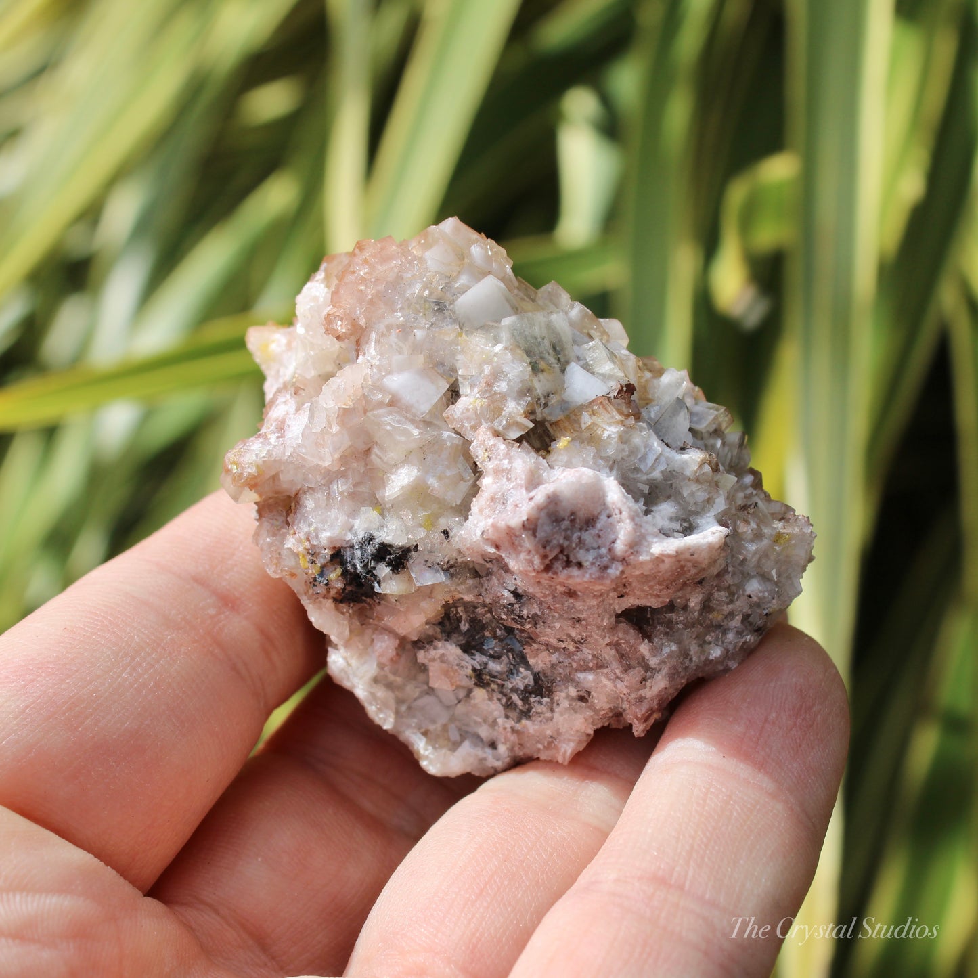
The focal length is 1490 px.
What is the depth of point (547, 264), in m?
0.194
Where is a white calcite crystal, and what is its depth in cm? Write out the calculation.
Location: (503, 507)
Edge pixels: (259, 327), (709, 674)
Span in the image = √((709 − 259)² + (674 − 327)²) = 568 px
Real span ≈ 5.6 cm
Distance = focal length × real span / span in the image = 1490 × 5.6 / 568 = 14.7 cm
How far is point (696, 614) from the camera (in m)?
0.146
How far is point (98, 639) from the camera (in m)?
0.149
